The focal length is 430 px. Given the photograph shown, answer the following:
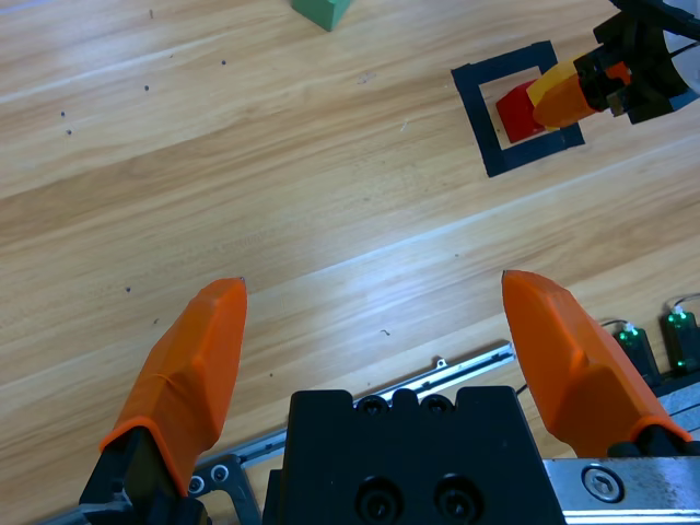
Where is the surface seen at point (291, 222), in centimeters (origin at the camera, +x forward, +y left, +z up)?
(36.7, 4.9, 3.7)

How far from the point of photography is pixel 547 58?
1.303ft

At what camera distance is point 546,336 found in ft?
0.359

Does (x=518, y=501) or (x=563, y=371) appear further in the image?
(x=563, y=371)

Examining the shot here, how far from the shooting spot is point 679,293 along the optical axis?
408 millimetres

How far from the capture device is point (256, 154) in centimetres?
36.4

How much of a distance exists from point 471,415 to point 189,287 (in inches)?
12.57

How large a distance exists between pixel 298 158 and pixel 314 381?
0.191m

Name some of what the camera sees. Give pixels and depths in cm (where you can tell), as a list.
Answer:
- metal rail (459, 366): 37.1 cm
- green cube (321, 10)

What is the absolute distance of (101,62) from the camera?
351 mm

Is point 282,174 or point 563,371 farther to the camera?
point 282,174

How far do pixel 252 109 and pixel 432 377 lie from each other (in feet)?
0.904

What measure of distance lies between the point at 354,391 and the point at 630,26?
31.8cm

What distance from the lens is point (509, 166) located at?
15.38 inches

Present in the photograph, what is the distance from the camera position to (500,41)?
392 millimetres

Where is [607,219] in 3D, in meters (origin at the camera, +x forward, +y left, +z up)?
(0.401, -0.243, 0.044)

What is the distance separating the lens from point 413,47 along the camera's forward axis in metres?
0.382

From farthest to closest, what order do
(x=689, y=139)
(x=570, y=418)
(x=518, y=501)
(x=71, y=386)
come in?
(x=689, y=139)
(x=71, y=386)
(x=570, y=418)
(x=518, y=501)
